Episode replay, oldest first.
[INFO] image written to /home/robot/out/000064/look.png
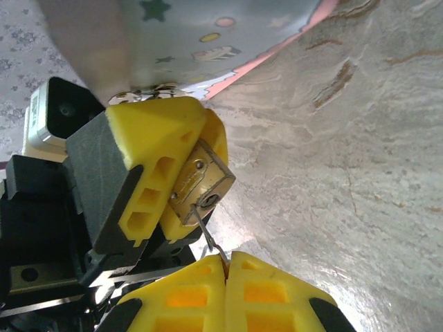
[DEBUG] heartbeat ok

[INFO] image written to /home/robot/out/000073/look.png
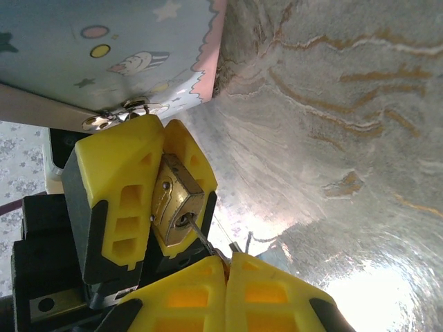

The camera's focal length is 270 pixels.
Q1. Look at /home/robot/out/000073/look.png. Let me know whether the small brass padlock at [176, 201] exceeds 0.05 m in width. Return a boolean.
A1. false

